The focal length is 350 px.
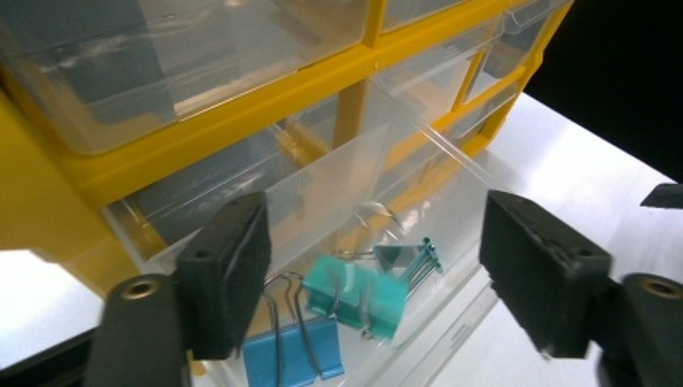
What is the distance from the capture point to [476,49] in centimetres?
21.0

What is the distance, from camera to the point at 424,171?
16.7 centimetres

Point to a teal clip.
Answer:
(360, 294)

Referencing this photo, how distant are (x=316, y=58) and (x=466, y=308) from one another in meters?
0.254

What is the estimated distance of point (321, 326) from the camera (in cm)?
14.2

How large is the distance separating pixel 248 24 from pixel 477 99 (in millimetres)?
242

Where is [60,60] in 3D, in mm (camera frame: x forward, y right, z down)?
(80, -65, -31)

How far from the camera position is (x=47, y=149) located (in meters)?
0.081

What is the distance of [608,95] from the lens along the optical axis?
0.676 metres

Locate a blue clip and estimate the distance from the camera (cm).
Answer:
(290, 358), 13.9 cm

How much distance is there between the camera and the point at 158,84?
99mm

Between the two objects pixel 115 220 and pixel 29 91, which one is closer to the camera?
pixel 29 91

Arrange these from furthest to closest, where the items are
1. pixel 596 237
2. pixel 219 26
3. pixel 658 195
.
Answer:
pixel 596 237 > pixel 658 195 > pixel 219 26

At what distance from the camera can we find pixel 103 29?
0.271ft

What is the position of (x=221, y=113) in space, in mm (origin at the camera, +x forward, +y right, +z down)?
(117, -40, -27)

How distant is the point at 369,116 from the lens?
177mm

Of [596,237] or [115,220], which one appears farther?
[596,237]

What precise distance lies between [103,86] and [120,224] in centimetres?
4.2

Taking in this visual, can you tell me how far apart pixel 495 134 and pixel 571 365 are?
0.246m
